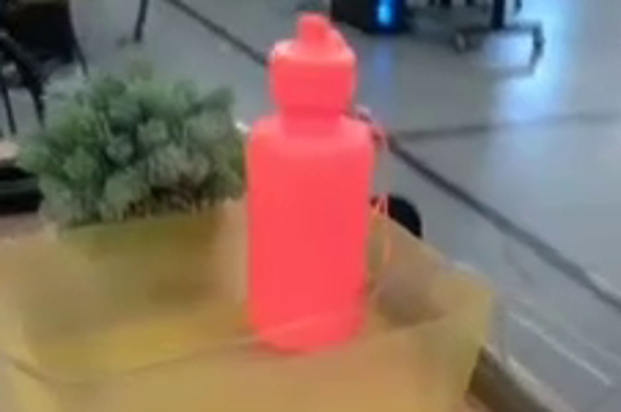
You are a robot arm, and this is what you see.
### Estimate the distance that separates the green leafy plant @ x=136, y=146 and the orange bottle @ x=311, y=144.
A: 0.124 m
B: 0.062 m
A

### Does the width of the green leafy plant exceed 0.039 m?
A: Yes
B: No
A

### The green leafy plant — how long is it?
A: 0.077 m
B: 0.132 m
B

